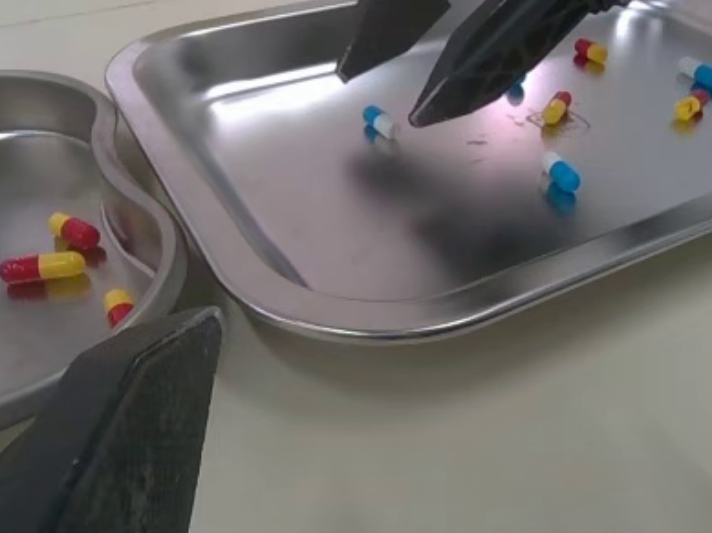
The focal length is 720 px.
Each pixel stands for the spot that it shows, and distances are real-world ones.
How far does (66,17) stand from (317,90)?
0.520 ft

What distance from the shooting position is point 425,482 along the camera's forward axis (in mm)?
151

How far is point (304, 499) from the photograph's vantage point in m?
0.149

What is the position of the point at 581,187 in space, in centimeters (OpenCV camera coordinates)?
(7.7, -2.7, 24.0)

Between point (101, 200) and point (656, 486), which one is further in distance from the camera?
point (101, 200)

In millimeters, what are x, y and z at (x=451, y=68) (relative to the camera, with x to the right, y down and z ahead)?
(30, -62, 223)

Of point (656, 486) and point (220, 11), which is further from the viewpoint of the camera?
point (220, 11)

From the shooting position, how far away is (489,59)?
0.738 feet

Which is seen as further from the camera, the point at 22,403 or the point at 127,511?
the point at 22,403

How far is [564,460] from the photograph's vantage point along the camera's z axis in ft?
0.502

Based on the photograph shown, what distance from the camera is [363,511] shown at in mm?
146

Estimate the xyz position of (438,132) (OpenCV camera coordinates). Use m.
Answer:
(0.032, -0.051, 0.274)

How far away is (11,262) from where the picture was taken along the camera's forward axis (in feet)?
0.685

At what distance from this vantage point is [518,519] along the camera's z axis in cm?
14.3

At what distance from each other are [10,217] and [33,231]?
0.013 m

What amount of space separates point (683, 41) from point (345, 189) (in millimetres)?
207

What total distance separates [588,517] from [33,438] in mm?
112

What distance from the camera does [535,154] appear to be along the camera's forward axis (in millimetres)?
259

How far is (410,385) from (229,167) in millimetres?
122

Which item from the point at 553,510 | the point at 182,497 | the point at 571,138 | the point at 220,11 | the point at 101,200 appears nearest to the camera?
the point at 182,497

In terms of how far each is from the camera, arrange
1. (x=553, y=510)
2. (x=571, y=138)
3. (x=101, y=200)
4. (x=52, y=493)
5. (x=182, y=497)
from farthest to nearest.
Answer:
(x=571, y=138) > (x=101, y=200) > (x=553, y=510) > (x=182, y=497) > (x=52, y=493)

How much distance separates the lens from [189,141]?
26.4 cm

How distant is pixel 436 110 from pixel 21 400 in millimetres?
146
